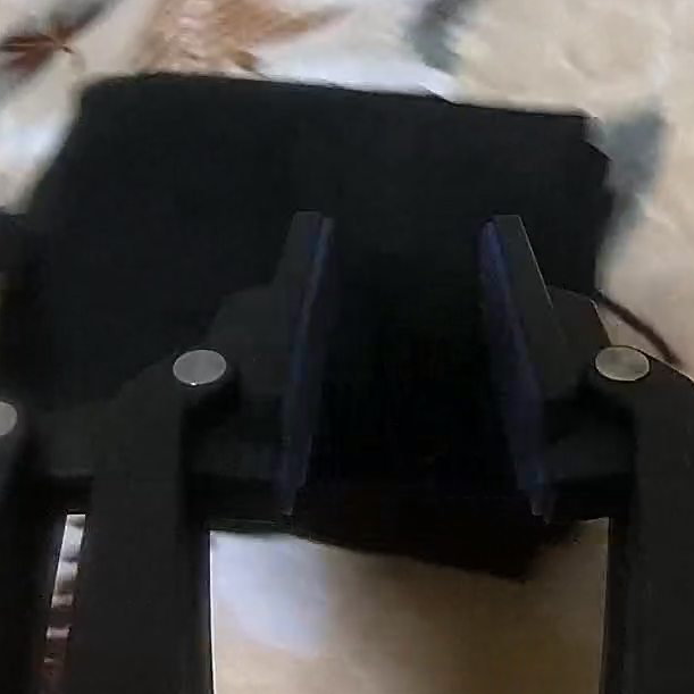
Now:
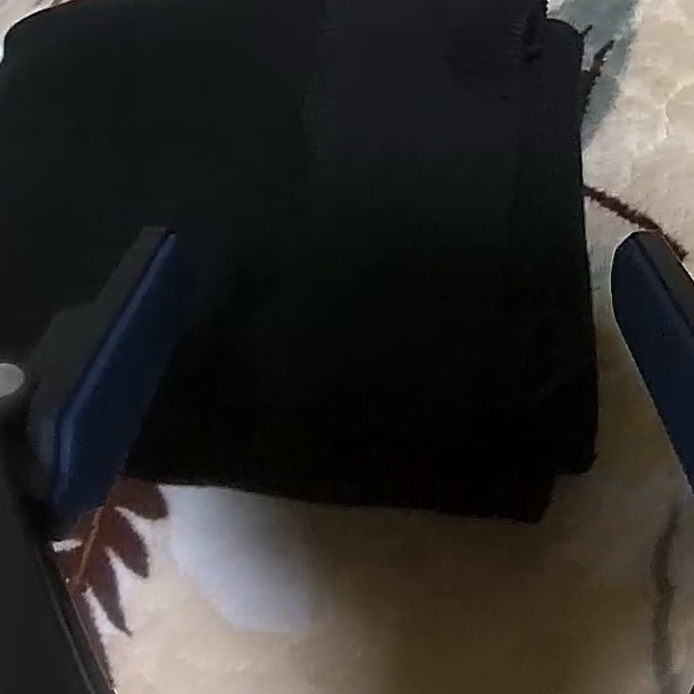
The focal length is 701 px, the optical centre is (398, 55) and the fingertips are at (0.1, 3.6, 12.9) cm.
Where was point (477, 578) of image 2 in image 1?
[466, 621]
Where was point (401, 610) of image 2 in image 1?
[399, 641]
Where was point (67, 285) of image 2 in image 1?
[136, 348]
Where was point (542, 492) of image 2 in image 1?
[529, 554]
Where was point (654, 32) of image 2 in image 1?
[679, 161]
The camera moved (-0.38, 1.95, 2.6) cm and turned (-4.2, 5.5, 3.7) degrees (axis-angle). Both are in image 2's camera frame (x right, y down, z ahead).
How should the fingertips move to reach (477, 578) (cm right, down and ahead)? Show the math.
Same point in image 1: (466, 621)
Lens distortion: too large to triangulate
Depth by eye ≈ 12.3 cm
Right of the camera ≈ 1.8 cm
Down from the camera ≈ 11.6 cm
From the fingertips = (right, down, depth) − fingertips = (1.8, 11.6, 12.3) − (0.1, 3.6, 12.9) = (1.7, 8.0, -0.6) cm
Between the fingers? no
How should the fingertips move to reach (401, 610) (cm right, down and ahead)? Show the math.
Same point in image 1: (399, 641)
Lens distortion: too large to triangulate
Depth by eye ≈ 12.3 cm
Right of the camera ≈ 0.1 cm
Down from the camera ≈ 12.7 cm
From the fingertips = (right, down, depth) − fingertips = (0.1, 12.7, 12.3) − (0.1, 3.6, 12.9) = (0.0, 9.1, -0.6) cm
Between the fingers? no
